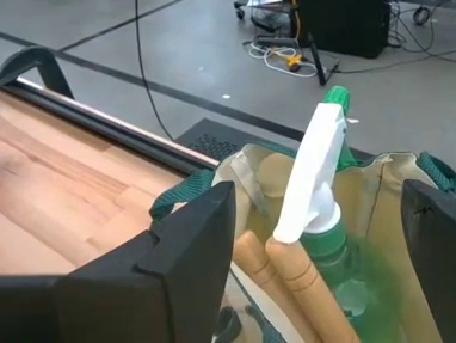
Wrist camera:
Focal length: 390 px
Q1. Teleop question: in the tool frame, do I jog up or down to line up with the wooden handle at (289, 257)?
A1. down

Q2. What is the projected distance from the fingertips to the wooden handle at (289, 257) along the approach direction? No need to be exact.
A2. 5 cm

